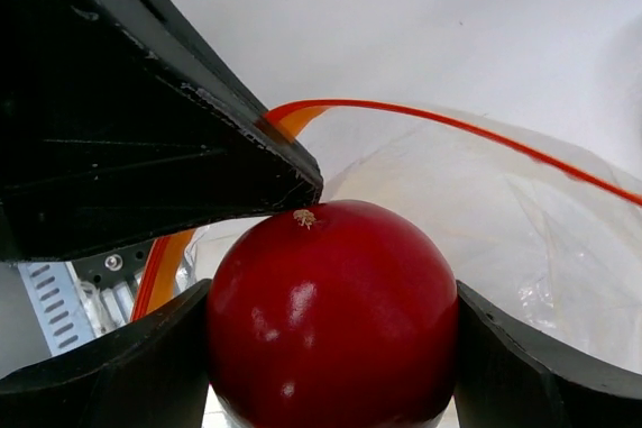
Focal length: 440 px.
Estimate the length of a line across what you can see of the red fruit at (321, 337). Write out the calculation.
Physical size ≈ 6.3 cm
Endpoints: (209, 343), (455, 331)
Size in the image = sqrt((455 - 209)^2 + (343 - 331)^2) = 246 px
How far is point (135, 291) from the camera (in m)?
0.360
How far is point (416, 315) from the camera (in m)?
0.104
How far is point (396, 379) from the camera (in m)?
0.101
